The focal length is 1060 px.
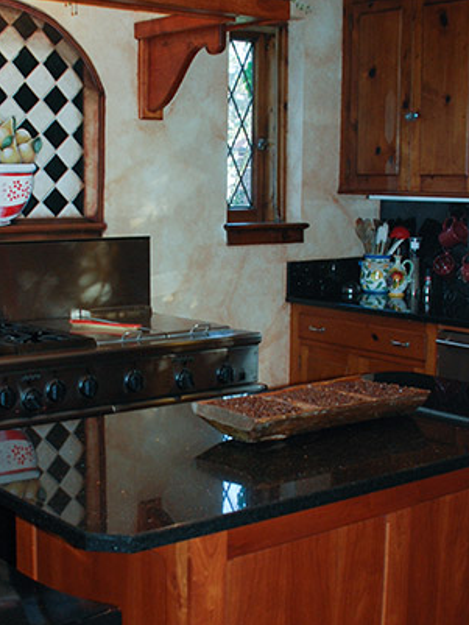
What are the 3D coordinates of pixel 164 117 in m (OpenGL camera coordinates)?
(-0.28, 0.77, -4.22)

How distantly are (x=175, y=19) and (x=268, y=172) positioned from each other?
3.78 feet

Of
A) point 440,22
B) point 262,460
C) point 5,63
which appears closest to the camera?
point 262,460

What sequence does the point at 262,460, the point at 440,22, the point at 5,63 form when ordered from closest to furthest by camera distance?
the point at 262,460, the point at 5,63, the point at 440,22

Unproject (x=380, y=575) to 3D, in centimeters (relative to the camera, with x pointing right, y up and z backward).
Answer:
(31, -55, -222)

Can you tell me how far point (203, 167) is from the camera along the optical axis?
4384 mm

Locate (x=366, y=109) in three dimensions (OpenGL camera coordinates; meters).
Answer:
(0.58, 0.89, -4.75)

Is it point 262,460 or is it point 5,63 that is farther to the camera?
point 5,63

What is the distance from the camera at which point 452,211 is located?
188 inches

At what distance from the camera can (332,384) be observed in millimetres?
2618

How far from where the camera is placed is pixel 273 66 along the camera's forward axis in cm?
474

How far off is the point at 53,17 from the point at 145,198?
30.6 inches

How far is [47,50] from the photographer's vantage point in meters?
3.84

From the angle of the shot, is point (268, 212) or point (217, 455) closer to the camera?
point (217, 455)

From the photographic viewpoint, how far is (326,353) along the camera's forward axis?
4674mm

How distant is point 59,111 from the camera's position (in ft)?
12.8

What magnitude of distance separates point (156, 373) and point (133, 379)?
101 mm

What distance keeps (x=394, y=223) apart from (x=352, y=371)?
873mm

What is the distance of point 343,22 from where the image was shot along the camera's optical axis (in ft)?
15.8

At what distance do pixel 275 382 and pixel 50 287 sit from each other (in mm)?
1320

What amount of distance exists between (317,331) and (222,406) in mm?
2455

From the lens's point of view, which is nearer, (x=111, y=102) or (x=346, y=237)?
(x=111, y=102)

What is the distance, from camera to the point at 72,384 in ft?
10.7
